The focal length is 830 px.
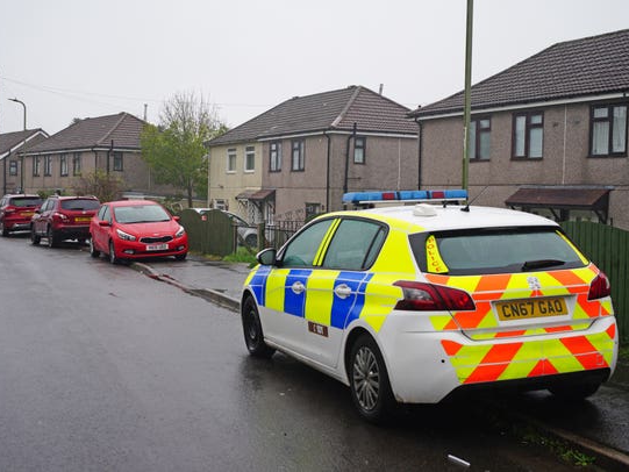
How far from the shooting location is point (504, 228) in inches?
229

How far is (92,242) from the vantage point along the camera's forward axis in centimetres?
2238

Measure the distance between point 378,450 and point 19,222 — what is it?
98.8ft

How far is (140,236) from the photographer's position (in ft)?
65.1

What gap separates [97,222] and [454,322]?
17697 mm

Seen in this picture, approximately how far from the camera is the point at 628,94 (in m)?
22.5

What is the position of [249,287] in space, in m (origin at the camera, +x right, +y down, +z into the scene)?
(-0.65, 0.52, 8.32)

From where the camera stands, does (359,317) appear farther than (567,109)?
No

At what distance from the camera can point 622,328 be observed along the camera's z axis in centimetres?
860

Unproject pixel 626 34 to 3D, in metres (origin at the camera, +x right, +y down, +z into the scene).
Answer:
(9.74, -6.30, 25.82)

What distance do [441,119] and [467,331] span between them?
2502 centimetres

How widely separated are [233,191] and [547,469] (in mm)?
40817

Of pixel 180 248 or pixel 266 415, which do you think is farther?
pixel 180 248

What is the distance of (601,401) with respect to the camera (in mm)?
6312

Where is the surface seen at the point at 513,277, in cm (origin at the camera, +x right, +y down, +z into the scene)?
(132, 27, 549)

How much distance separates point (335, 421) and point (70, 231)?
70.1 feet

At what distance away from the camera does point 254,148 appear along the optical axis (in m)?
42.8

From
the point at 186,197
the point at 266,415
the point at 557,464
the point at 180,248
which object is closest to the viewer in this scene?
the point at 557,464

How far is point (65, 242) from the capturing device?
94.0ft

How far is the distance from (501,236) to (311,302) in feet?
5.82

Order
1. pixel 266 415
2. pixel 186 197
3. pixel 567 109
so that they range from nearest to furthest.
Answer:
1. pixel 266 415
2. pixel 567 109
3. pixel 186 197

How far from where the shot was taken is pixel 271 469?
495cm

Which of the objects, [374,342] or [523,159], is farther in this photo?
[523,159]
